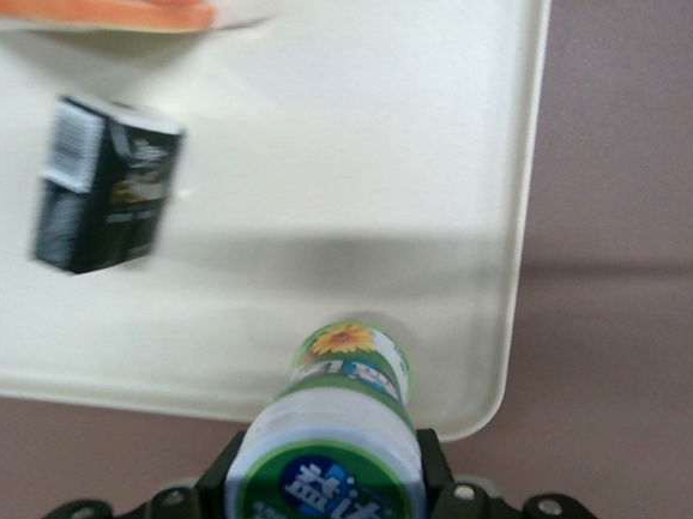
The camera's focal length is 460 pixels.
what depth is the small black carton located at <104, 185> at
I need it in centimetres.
19.5 cm, roughly.
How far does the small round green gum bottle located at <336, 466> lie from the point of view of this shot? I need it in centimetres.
The camera is 11.6 cm from the small round green gum bottle located at <336, 466>.
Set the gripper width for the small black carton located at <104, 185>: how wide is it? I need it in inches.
2.3 in, roughly.
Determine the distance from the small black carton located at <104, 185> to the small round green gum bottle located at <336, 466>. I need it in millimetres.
Looks like 158 mm.
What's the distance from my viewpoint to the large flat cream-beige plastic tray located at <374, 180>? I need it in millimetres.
Around 228 mm.
